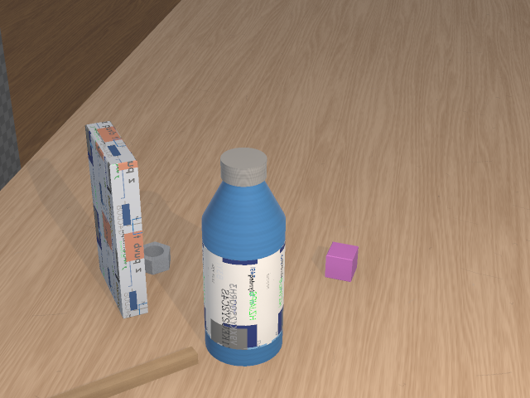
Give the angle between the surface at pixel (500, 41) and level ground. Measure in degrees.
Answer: 0
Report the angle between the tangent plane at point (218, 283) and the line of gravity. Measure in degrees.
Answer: 0
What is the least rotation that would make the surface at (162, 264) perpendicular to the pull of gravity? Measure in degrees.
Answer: 90
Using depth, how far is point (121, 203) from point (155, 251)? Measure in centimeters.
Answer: 12.2
